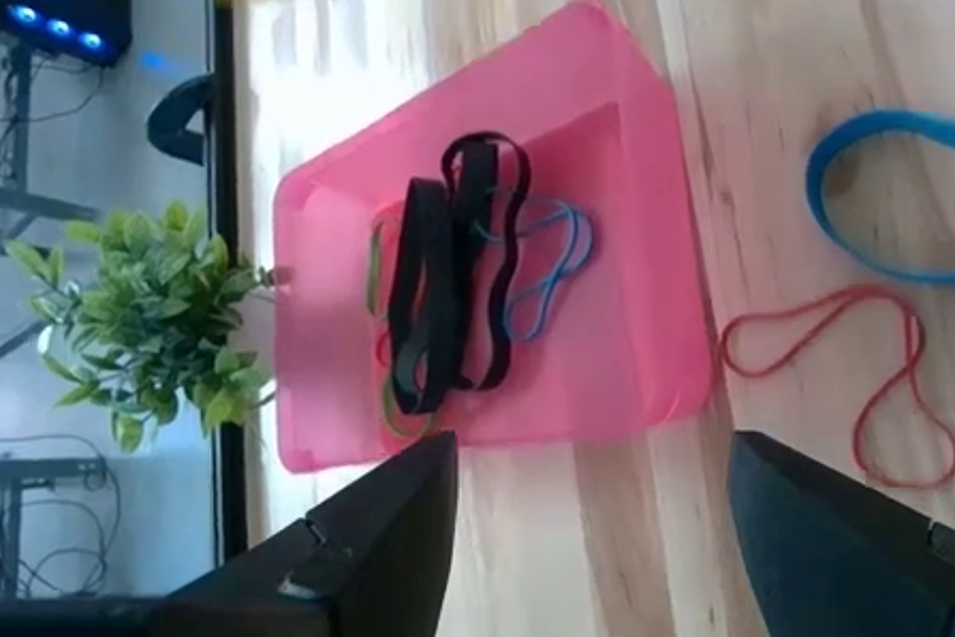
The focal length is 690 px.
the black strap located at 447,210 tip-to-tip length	0.151 m
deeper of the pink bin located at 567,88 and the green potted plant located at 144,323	the green potted plant
